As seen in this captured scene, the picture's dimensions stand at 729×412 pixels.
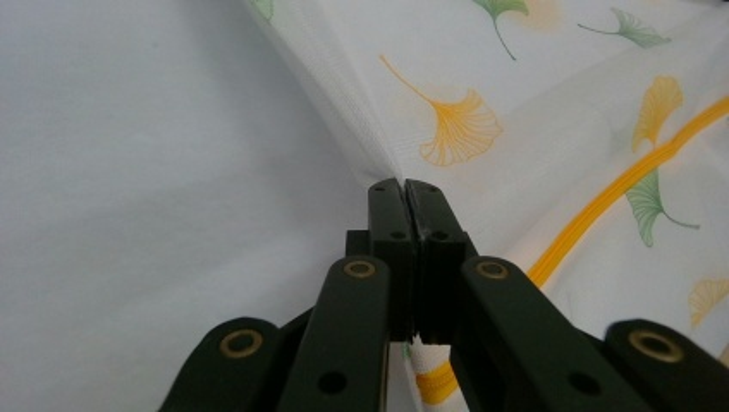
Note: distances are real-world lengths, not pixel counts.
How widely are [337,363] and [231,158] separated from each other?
0.110 m

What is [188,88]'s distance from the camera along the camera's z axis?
0.144m

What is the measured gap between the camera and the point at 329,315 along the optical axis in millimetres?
62

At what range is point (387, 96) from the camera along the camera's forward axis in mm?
181

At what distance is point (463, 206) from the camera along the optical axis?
0.180 m

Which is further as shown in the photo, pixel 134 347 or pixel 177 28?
pixel 177 28

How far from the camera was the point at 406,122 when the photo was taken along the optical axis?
0.181 m

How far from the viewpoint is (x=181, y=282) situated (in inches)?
5.01

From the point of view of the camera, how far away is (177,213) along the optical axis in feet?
0.433

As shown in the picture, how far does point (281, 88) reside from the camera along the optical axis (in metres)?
0.158

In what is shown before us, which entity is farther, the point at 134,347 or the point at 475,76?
the point at 475,76

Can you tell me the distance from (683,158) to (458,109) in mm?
184

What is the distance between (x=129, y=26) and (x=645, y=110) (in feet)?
0.968

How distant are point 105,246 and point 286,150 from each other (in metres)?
0.071

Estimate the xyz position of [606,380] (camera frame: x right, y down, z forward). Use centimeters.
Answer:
(3.2, 2.3, 4.9)

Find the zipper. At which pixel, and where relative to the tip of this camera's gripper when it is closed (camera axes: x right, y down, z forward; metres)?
(619, 184), offset (0.149, -0.015, 0.119)

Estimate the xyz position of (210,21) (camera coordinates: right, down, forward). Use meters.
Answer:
(-0.064, -0.077, 0.154)

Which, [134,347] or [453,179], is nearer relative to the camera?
[134,347]
